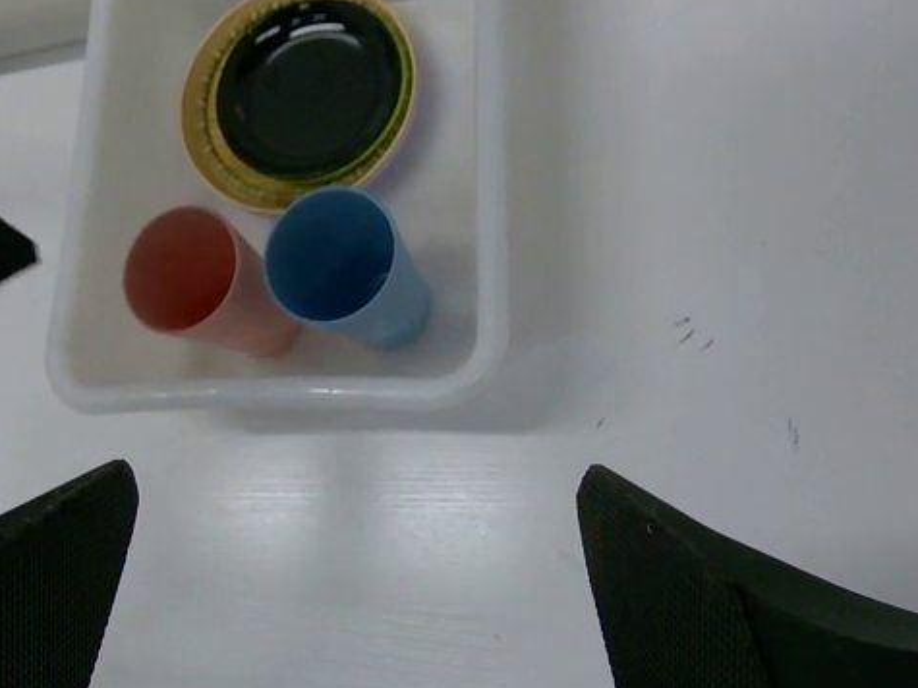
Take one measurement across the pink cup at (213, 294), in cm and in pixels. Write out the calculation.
Actual span ≈ 8.1 cm
Endpoints: (202, 340), (231, 226)
Span in the image = sqrt((231 - 202)^2 + (340 - 226)^2) = 118 px
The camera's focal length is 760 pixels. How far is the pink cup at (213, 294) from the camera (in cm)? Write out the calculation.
Distance from the camera = focal length * actual span / span in the image = 760 * 8.1 / 118 = 52.2 cm
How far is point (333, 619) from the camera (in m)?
0.55
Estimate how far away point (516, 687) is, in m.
0.50
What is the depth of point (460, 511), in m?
0.54
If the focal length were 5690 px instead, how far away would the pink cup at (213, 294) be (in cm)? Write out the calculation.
Distance from the camera = focal length * actual span / span in the image = 5690 * 8.1 / 118 = 390.6 cm
